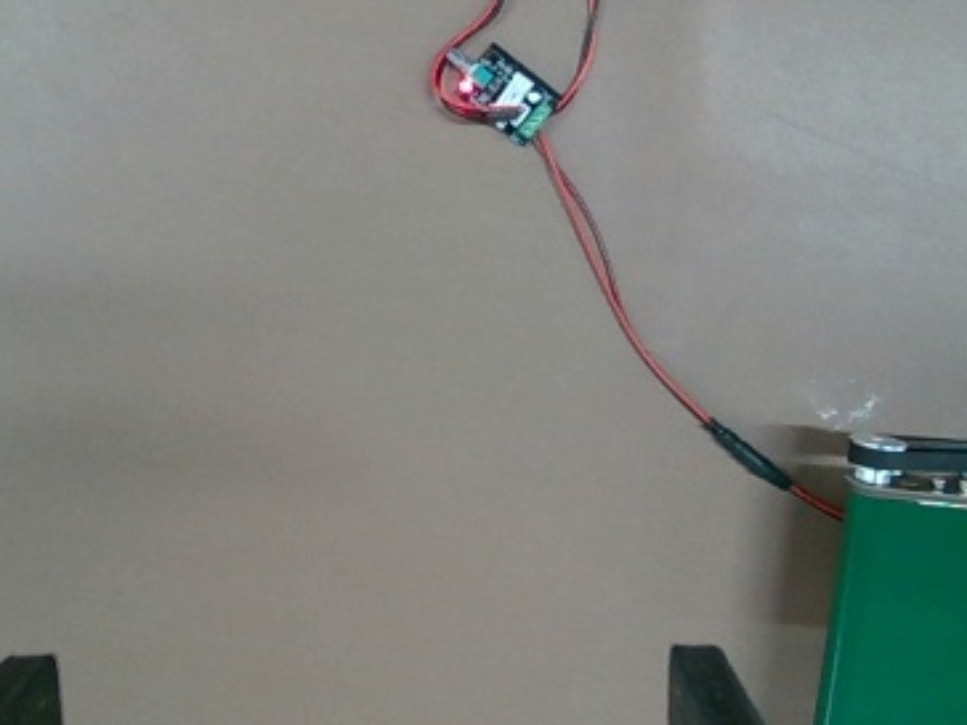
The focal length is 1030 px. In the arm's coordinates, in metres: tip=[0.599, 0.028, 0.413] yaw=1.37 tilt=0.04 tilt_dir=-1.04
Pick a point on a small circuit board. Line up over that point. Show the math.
Small circuit board: at (500, 86)
Where the gripper would land: (438, 312)
Gap right in the image ≈ 0.037 m
Gap up in the image ≈ 0.124 m
Image right, in the arm's axes = (cos(yaw), sin(yaw)) = (cos(1.37), sin(1.37)) = (0.199, 0.980)
Image up, in the arm's axes = (-sin(yaw), cos(yaw)) = (-0.980, 0.199)
Move = gap right × image right + gap up × image up = 0.037 × (0.199, 0.980) + 0.124 × (-0.980, 0.199) = (-0.114, 0.061) m
New position = tip + move = (0.599, 0.028) + (-0.114, 0.061) = (0.485, 0.089) m
Length of the move = √((-0.114)² + 0.061²) = 0.129 m
Lined up before moving (within 0.02 m)? 0.129 ≥ 0.02, so no
